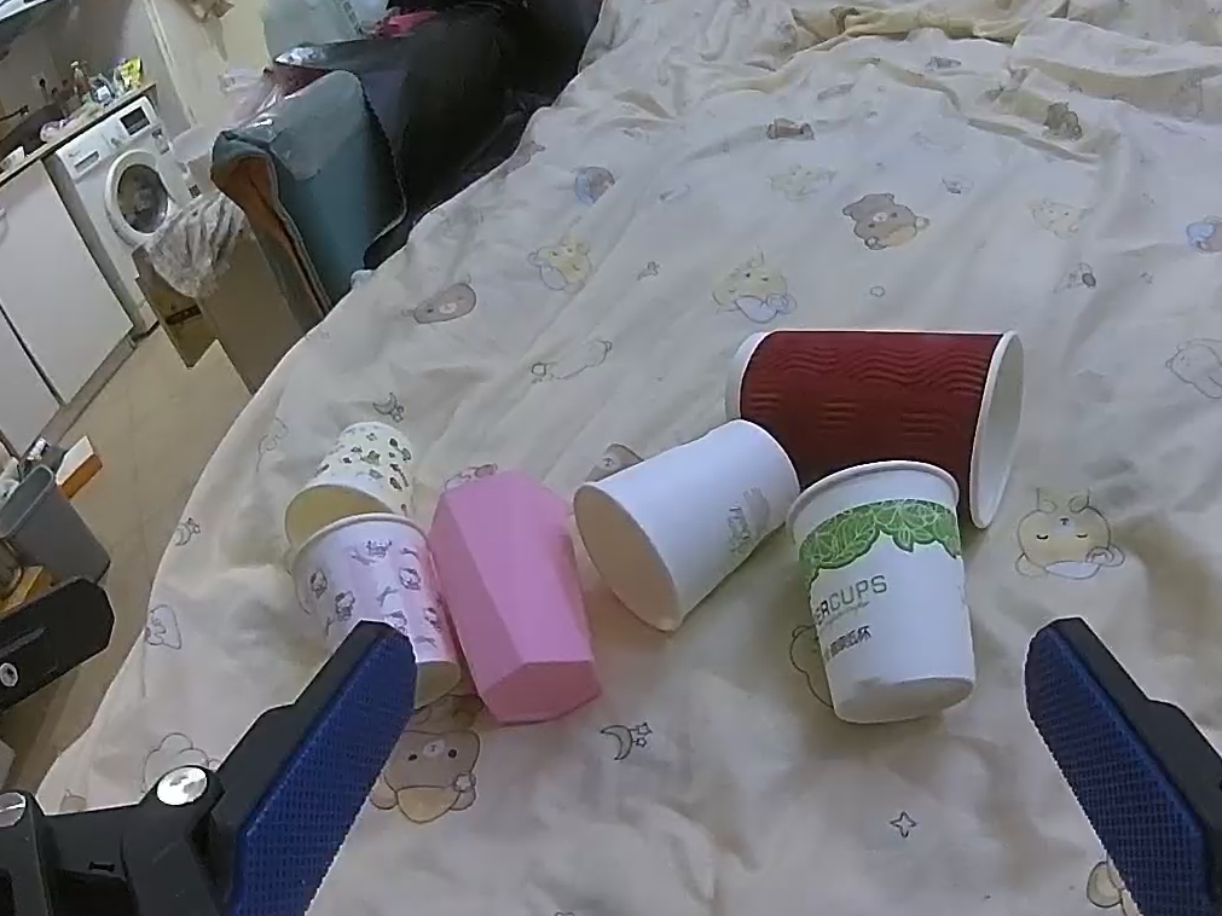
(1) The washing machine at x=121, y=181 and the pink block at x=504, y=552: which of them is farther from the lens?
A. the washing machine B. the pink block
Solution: A. the washing machine
